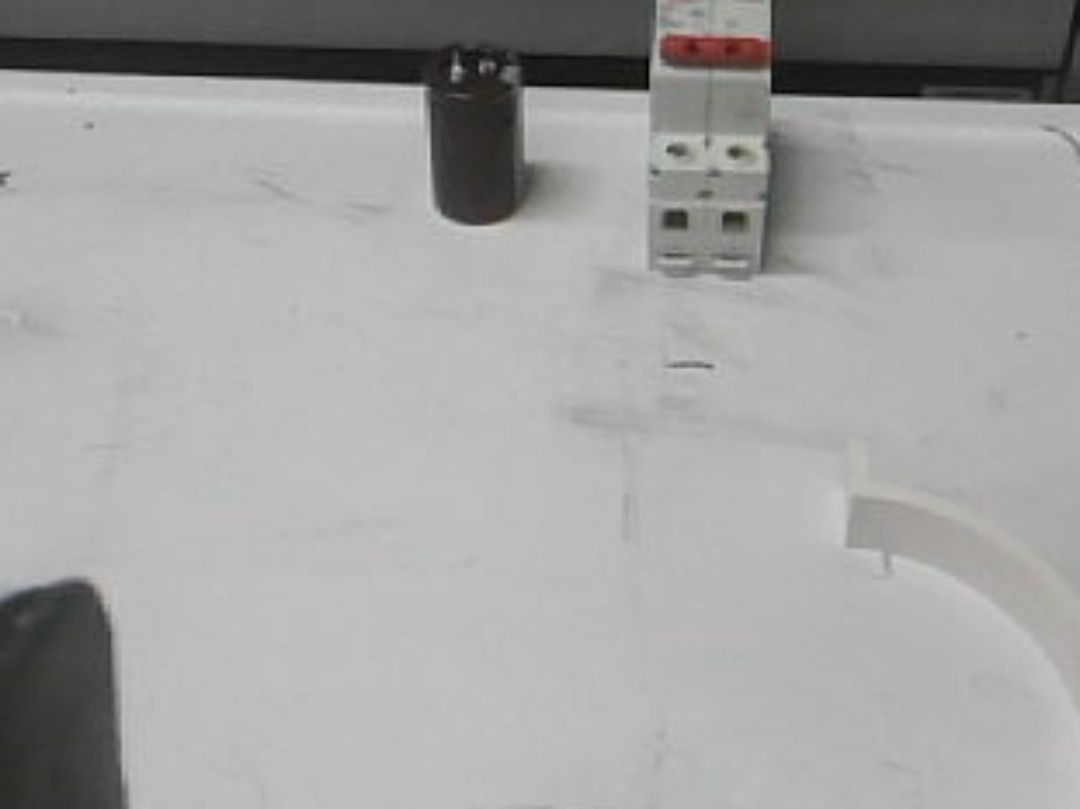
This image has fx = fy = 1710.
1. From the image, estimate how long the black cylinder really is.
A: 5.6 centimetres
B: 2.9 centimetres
A
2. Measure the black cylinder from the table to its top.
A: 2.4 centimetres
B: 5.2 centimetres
B
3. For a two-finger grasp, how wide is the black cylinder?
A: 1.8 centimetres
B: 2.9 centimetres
B
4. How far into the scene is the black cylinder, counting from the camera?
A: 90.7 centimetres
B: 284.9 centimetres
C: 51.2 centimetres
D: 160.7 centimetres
C
